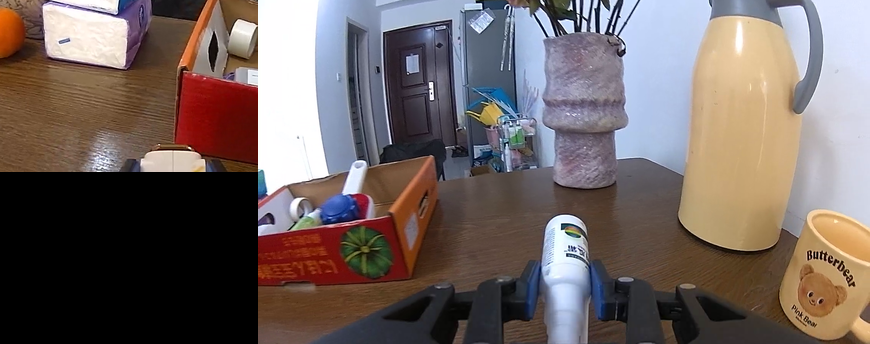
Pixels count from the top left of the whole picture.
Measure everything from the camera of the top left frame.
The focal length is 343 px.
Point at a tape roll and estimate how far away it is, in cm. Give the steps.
Position in the image: (243, 37)
Endpoints: (237, 57), (248, 21)
Size in the image = sqrt((248 - 237)**2 + (57 - 21)**2) = 38 px
Physical size ~ 4.4 cm
Distance from the camera = focal length * physical size / size in the image = 343 * 4.4 / 38 = 39.7 cm
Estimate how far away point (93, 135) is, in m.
0.271
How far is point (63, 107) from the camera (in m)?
0.300
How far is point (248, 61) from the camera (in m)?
0.417
